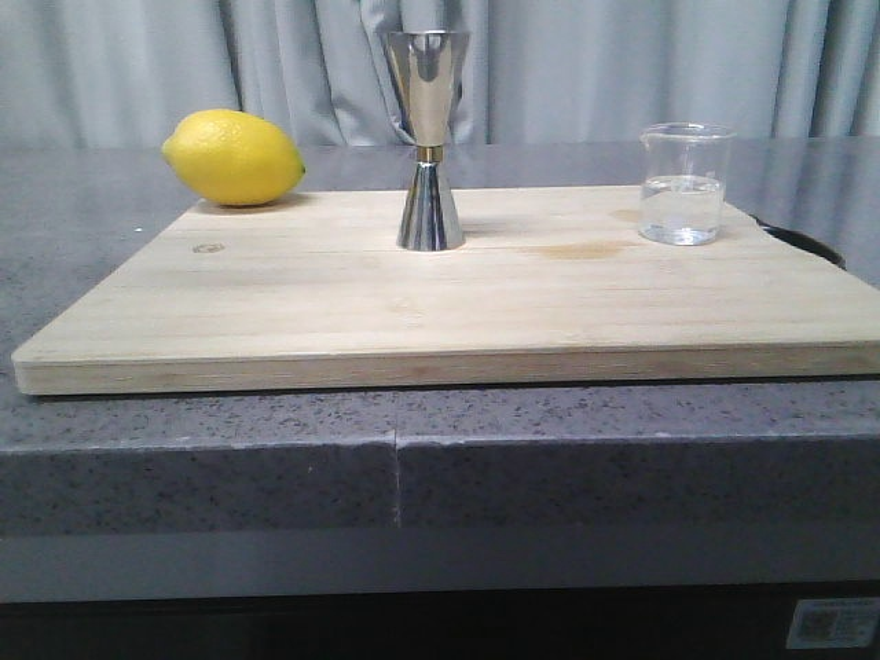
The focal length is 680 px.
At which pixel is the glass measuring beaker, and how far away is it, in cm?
(679, 206), 37.3 cm
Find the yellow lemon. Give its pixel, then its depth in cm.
(231, 157), 43.7 cm
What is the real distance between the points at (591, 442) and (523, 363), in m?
0.043
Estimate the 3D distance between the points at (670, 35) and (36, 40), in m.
0.730
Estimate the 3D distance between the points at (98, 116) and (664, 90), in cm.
68.7
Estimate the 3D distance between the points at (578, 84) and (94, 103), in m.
0.587
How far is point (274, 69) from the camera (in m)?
0.783
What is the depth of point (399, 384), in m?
0.272
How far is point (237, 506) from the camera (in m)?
0.253
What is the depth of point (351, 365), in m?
0.267
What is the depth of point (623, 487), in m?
0.250
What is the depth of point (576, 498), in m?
0.252
